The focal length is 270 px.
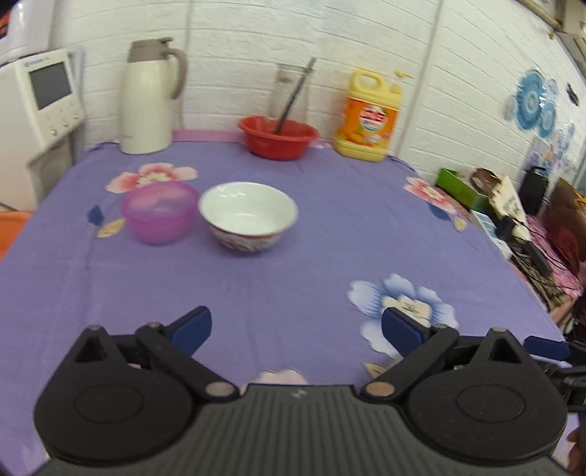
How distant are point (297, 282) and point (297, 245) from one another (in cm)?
6.4

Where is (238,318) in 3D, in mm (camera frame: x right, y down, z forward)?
(-60, 71, 248)

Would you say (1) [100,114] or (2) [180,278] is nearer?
(2) [180,278]

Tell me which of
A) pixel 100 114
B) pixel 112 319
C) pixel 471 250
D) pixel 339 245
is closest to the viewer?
pixel 112 319

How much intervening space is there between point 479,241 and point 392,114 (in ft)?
1.225

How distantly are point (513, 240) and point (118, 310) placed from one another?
3.307 ft

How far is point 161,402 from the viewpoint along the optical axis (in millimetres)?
49

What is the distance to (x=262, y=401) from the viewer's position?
5.5cm

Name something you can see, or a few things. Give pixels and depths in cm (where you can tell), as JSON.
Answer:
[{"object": "red basin", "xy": [277, 136]}, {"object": "purple plastic bowl", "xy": [159, 212]}, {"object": "white thermos jug", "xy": [148, 99], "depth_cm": 43.3}, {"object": "white appliance", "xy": [40, 106]}, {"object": "white ceramic bowl", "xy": [248, 216], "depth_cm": 35.1}, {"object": "yellow detergent bottle", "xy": [368, 117], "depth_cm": 60.6}]

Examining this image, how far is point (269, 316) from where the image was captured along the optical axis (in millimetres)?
256

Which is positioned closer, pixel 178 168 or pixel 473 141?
pixel 178 168

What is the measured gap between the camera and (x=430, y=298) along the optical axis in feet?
1.041

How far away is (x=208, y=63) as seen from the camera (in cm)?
52.3

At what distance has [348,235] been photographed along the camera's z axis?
391 millimetres

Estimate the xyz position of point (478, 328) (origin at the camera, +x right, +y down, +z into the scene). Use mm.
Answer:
(227, 110, 286)

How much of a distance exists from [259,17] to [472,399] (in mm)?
728

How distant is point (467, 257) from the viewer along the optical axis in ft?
1.351

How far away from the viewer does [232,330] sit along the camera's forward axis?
236mm
